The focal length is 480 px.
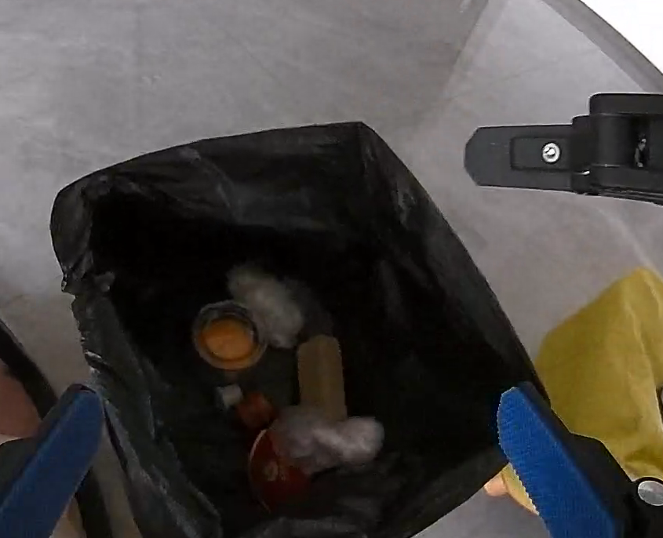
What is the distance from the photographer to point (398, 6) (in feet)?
3.685

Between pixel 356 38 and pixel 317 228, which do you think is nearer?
pixel 317 228

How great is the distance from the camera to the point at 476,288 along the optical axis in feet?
1.425

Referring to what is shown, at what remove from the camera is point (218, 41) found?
0.874m

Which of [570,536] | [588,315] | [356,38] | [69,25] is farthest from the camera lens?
[356,38]

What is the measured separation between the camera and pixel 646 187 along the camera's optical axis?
81 mm

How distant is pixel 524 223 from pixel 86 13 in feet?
3.229

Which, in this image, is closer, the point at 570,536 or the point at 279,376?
the point at 570,536

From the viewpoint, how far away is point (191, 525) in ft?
0.864

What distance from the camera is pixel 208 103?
0.777m

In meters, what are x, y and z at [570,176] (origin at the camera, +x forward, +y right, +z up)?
(0.112, 0.062, 0.024)

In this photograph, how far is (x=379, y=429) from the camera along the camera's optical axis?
1.678 feet

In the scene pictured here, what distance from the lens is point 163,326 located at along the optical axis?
51.4 centimetres

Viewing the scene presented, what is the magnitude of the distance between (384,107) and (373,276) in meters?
0.465

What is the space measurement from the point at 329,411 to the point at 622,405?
308 mm

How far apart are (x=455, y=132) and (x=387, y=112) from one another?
0.141m

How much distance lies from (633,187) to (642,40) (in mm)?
1947

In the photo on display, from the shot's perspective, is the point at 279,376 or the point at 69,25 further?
the point at 69,25

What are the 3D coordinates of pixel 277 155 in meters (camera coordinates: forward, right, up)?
(0.458, -0.052, 0.110)

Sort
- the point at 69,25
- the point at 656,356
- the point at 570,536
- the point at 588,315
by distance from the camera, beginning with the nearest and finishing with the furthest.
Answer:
the point at 570,536
the point at 656,356
the point at 588,315
the point at 69,25

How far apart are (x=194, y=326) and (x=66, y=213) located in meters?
0.214

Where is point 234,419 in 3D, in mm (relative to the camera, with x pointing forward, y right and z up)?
(504, -104, -165)

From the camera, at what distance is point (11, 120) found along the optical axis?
0.662 meters
